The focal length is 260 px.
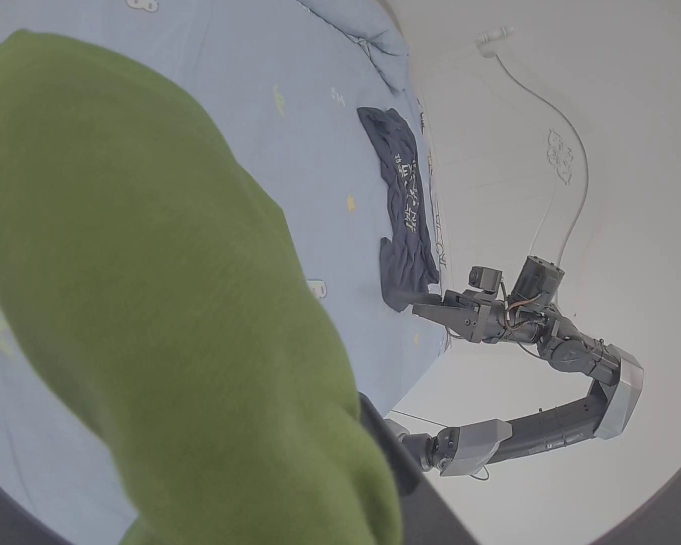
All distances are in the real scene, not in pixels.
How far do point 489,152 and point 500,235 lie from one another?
13.99 inches

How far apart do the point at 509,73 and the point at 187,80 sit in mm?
1323

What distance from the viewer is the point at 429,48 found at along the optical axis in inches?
41.86

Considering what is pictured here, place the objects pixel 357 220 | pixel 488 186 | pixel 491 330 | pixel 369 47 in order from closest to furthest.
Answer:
pixel 491 330
pixel 357 220
pixel 369 47
pixel 488 186

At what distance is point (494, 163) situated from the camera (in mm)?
937

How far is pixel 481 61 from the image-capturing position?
0.924 meters

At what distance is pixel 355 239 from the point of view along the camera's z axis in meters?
0.522

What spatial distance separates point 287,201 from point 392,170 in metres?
0.436

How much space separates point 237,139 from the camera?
28.6 cm

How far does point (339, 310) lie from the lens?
0.458 metres

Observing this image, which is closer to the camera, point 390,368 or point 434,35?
point 390,368

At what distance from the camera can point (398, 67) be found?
74.1 centimetres

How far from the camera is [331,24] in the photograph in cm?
49.7

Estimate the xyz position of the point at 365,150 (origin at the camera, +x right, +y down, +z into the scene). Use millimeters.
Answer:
(62, -295, 589)

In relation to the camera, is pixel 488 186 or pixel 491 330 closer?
pixel 491 330

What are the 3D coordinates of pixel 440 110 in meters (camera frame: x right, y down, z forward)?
(0.478, -0.761, 1.063)

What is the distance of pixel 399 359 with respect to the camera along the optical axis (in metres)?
0.685

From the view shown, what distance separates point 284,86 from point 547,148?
1038 millimetres

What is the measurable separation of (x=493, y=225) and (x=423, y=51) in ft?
3.324

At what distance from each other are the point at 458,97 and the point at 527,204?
0.595 metres

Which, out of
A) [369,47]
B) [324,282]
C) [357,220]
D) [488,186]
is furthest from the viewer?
[488,186]

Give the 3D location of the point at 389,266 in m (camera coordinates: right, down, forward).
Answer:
(0.118, -0.015, 0.619)
